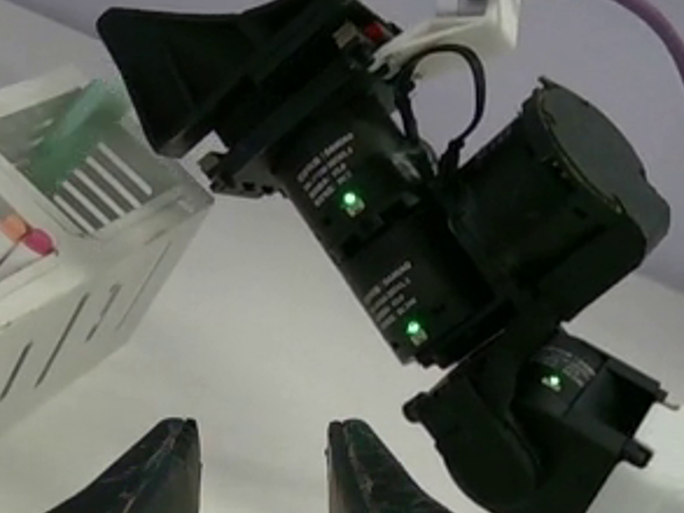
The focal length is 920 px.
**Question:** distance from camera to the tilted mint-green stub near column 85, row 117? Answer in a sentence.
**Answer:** It's 47.4 cm away.

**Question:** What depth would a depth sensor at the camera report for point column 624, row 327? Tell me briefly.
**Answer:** Looks like 87.1 cm.

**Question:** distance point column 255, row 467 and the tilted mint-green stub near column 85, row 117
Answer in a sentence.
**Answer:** They're about 21.7 cm apart.

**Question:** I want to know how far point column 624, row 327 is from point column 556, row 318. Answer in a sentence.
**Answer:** That's roughly 57.5 cm.

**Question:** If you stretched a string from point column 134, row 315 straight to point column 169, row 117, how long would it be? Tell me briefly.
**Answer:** roughly 16.4 cm

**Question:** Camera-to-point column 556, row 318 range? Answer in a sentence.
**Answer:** The camera is 33.0 cm from point column 556, row 318.

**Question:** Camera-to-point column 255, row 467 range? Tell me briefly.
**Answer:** About 52.2 cm.

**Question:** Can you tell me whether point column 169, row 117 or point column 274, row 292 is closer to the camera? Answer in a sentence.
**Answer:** It looks like point column 169, row 117 is nearer.

